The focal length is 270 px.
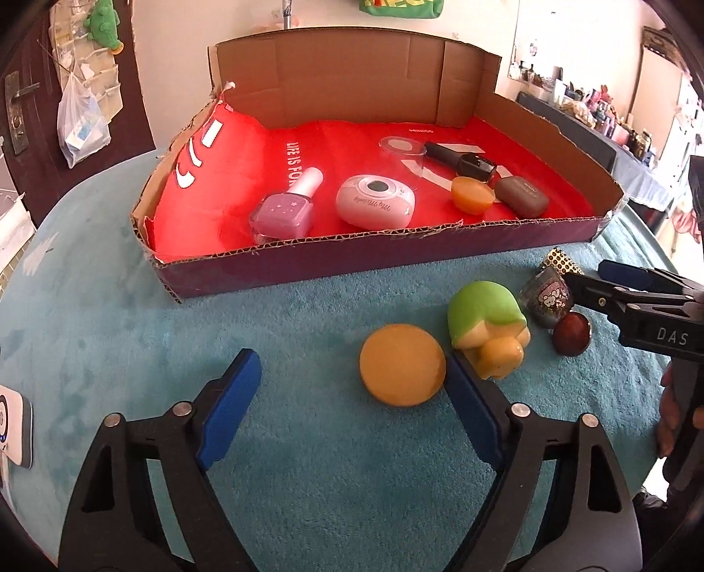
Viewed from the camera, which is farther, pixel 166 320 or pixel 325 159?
pixel 325 159

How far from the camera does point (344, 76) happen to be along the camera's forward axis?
264 millimetres

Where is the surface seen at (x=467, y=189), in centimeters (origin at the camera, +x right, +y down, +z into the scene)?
(9.2, -7.1, 18.9)

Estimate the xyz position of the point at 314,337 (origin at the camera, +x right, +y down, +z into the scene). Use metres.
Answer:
(-0.017, 0.028, 0.131)

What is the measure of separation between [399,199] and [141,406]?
0.190 meters

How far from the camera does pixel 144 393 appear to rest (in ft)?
0.335

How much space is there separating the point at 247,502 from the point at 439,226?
0.151 m

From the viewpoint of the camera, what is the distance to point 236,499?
0.078 metres

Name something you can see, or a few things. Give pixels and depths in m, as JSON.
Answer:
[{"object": "glitter jar", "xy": [548, 299], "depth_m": 0.124}, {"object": "pink round case", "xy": [374, 203], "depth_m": 0.159}, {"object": "dark red ball", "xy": [571, 335], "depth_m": 0.113}, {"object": "cardboard box", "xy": [352, 269], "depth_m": 0.151}, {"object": "green-and-yellow toy", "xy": [486, 326], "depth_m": 0.105}, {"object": "orange disc", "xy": [403, 370], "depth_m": 0.105}]

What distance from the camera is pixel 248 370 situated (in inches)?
3.98

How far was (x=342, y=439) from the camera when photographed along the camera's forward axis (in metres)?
0.100

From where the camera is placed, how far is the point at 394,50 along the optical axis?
24.2cm

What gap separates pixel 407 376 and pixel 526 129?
322 millimetres

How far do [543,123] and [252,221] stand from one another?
0.315 m

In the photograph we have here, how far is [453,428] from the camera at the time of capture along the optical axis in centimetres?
10.2

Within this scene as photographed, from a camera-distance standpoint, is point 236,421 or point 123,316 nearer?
point 236,421

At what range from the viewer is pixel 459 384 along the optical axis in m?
0.093
